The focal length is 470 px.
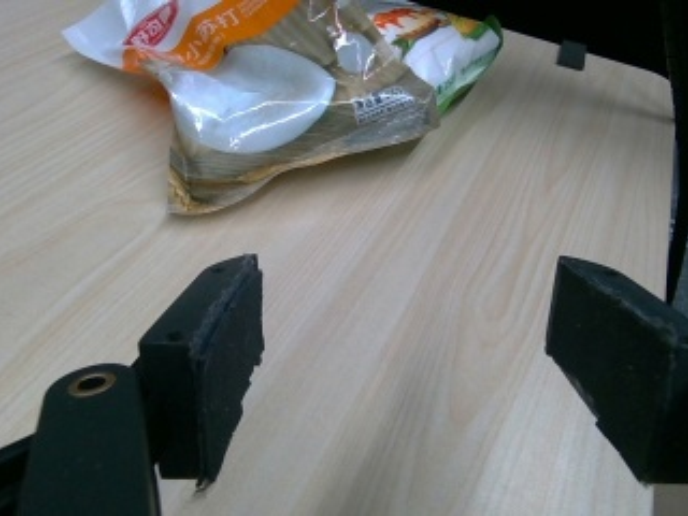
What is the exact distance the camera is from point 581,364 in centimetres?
8.9

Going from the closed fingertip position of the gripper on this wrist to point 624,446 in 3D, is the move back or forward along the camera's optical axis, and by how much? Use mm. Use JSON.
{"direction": "back", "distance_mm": 36}

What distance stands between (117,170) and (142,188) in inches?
0.79

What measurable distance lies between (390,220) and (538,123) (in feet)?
0.475

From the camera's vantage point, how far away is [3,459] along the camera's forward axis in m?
0.060

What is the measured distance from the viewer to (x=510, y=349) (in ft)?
0.615

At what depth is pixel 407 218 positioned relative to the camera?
23.5 centimetres

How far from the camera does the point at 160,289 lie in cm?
19.8

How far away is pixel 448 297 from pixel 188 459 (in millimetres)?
150

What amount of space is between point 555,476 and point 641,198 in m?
0.179

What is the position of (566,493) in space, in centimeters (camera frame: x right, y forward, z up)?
(7.4, 15.1, -7.9)

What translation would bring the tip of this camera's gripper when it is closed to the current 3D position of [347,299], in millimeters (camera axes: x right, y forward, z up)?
(-14, 88, -11)

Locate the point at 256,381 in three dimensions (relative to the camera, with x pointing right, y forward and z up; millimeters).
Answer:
(-32, 173, -46)

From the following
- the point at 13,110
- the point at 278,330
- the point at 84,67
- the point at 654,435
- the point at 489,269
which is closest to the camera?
the point at 654,435

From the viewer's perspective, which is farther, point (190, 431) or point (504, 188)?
point (504, 188)

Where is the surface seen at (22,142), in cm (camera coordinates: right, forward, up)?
(-17.2, 25.5, 6.2)

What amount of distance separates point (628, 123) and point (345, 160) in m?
0.205

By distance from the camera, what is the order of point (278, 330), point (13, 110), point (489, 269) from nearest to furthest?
point (278, 330)
point (489, 269)
point (13, 110)

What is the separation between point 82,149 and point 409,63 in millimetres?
184

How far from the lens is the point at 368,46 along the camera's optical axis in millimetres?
256

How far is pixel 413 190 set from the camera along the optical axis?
25.0cm

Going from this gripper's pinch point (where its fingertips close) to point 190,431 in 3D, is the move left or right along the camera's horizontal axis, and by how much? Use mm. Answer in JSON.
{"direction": "left", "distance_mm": 38}

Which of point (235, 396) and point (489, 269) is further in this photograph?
point (489, 269)

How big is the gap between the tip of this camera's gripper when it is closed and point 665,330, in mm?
55

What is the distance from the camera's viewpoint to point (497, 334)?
192mm

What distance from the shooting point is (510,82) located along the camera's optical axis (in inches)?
13.25

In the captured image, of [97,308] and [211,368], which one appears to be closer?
[211,368]
